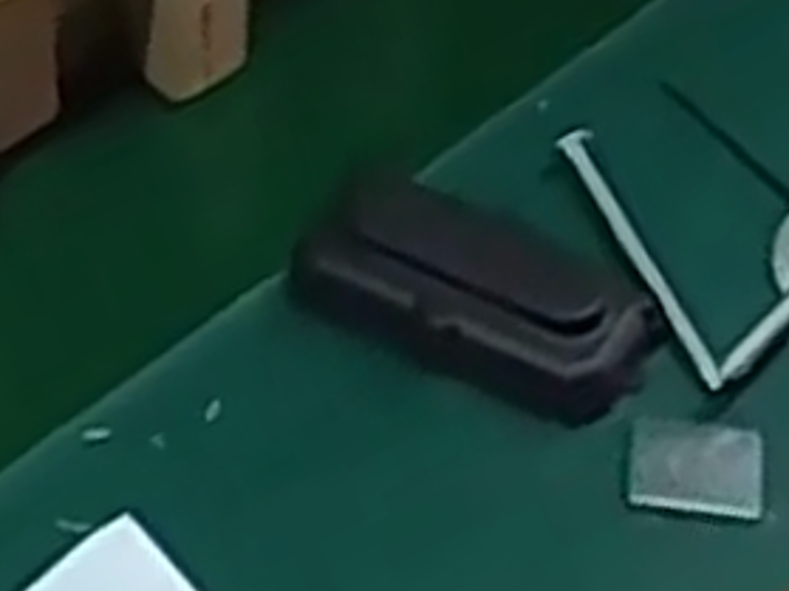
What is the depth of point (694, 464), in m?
0.585
